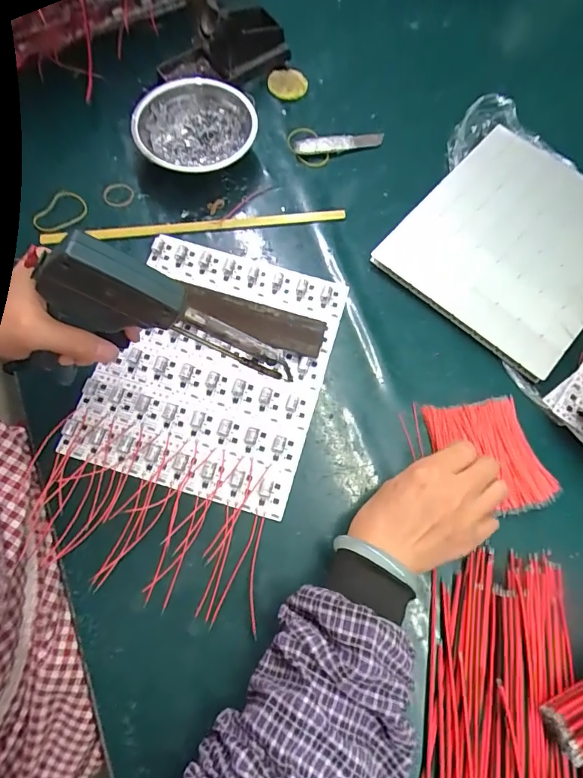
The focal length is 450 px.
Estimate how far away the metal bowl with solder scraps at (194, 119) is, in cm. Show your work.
Edge pixels: (130, 125), (258, 125)
Real span ≈ 14.4 cm
Apparent span = 258 − 130 = 128 px
Distance from the camera = focal length × real span ÷ apparent span = 450 × 14.4 ÷ 128 = 50.6 cm
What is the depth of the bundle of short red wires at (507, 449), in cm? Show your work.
Edge pixels: (421, 407), (559, 492)
Real span ≈ 14.5 cm
Apparent span = √((559 − 421)² + (492 − 407)²) = 162 px
Distance from the camera = focal length × real span ÷ apparent span = 450 × 14.5 ÷ 162 = 40.3 cm
